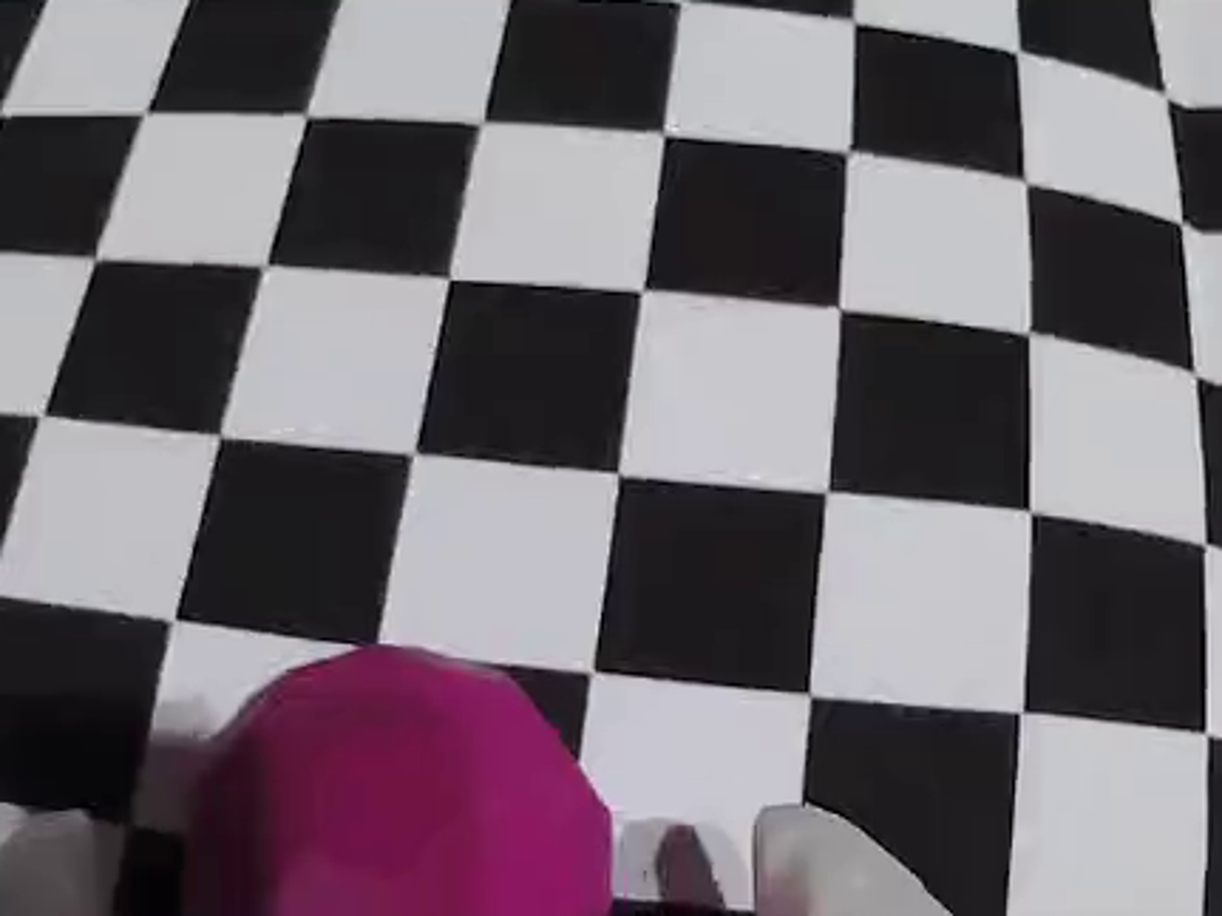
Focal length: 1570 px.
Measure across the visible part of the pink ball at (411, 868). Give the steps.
Physical span ~ 3.1 cm
Edges: (192, 837), (608, 896)
Apparent span = sqrt((608 - 192)**2 + (896 - 837)**2) = 420 px
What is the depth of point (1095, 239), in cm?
16.0
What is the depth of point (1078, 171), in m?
0.16
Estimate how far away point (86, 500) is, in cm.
14.8
